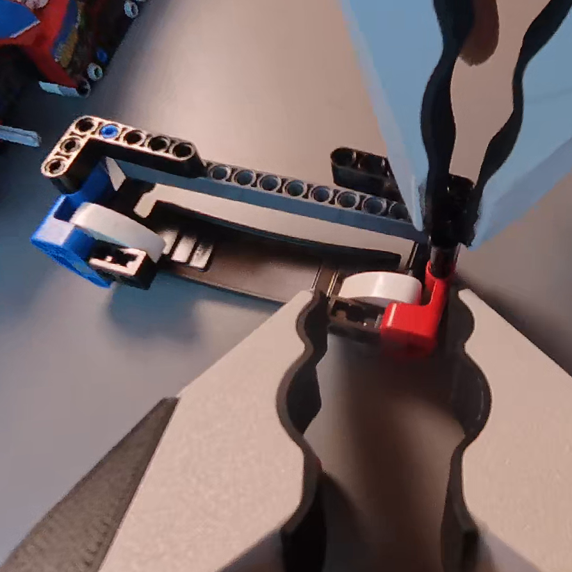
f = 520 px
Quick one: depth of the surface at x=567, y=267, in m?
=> 0.148 meters.
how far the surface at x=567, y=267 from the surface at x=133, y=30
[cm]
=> It comes to 19.2 centimeters.
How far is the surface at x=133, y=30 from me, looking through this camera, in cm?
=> It's roughly 23.3 centimeters from the lens.
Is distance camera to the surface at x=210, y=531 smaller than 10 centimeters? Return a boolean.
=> true
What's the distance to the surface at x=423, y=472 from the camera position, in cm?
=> Depth: 13.5 centimeters.
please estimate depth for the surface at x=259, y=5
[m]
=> Maybe 0.224 meters.
